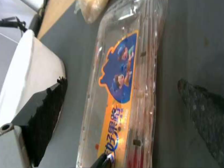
Input: Is point (118, 49) or is the tray seen at (46, 64) the farther one from the camera? Reply in plain English.
Output: It's the tray seen at (46, 64).
Input: Is point (169, 55) or is point (1, 65) the farther one from the camera? Reply in plain English.
Output: It's point (1, 65).
Input: Is point (214, 154) or is point (177, 0) the farther one from the camera? Reply in plain English.
Output: It's point (177, 0).
Input: Is point (171, 64) or is point (144, 159) the farther one from the camera? Reply in plain English.
Output: It's point (171, 64).
Input: How far is the tray seen at (46, 64) away from point (177, 0)? Reply in plain English.
Output: Around 25.3 cm, point to point.
Input: What's the distance between point (214, 154) and point (144, 159)? Reply in plain English.
Output: About 5.4 cm, straight-line.
